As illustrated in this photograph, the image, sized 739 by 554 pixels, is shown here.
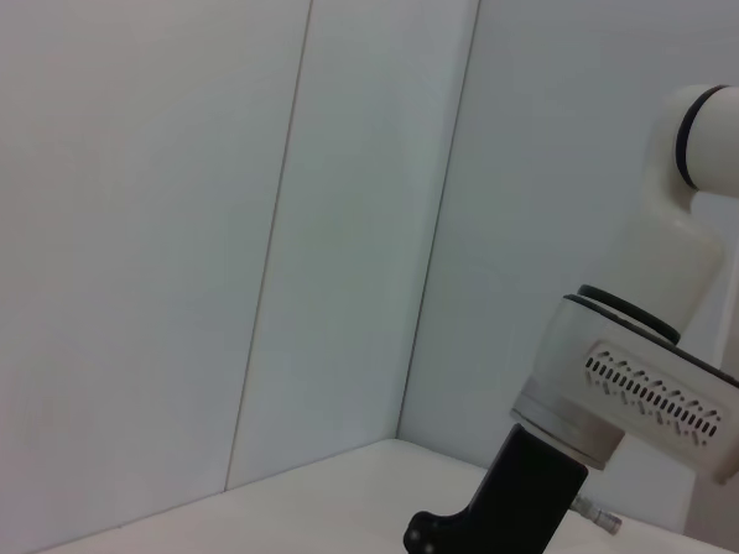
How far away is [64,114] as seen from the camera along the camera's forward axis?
0.522 m

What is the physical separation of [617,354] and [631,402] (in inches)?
1.10

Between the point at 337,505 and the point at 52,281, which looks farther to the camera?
the point at 337,505

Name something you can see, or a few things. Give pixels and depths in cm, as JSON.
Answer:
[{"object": "white wall", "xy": [152, 223], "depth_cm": 61.4}]

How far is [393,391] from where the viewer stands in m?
1.091

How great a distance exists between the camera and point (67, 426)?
0.577 m

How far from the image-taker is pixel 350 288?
3.049 feet

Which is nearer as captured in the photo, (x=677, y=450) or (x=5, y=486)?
(x=677, y=450)

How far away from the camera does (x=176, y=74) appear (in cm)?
60.7

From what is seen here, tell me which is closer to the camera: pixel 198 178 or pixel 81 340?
pixel 81 340

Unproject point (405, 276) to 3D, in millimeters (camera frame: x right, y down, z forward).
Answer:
(50, -1, 1057)

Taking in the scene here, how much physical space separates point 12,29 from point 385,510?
0.590 meters

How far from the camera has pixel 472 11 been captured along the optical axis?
3.533 feet

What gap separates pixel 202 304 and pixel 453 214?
0.506 meters

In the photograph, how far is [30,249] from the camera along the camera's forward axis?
20.40 inches

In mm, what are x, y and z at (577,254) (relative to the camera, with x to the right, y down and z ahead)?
(278, -31, 1017)

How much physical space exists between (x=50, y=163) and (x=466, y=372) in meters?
0.703

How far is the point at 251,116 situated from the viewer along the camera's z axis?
0.699 meters
